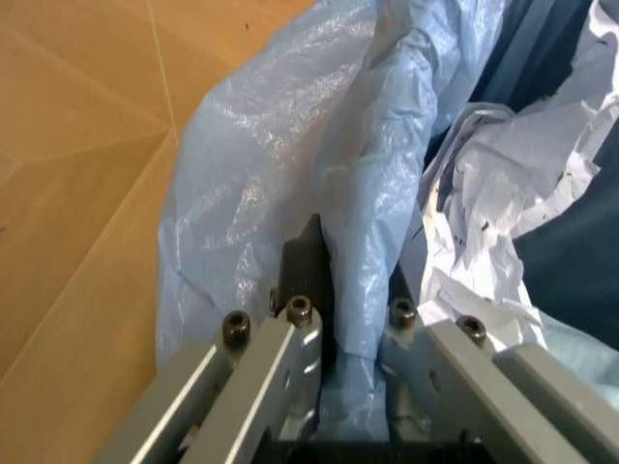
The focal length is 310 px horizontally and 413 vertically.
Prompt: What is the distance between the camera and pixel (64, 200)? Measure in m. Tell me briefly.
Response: Roughly 0.410 m from the viewpoint.

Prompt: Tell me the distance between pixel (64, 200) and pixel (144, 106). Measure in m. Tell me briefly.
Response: Estimated: 0.154 m.

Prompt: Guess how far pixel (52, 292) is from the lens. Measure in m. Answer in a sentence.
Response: Pixel (52, 292) sits about 0.368 m away.

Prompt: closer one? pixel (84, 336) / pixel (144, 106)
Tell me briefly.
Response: pixel (84, 336)

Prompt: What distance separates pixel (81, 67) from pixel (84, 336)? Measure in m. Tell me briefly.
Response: About 0.331 m apart.

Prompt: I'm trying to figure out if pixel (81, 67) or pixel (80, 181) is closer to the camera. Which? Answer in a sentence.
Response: Pretty sure it's pixel (80, 181).

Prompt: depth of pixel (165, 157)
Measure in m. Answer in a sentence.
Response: Pixel (165, 157) sits about 0.461 m away.

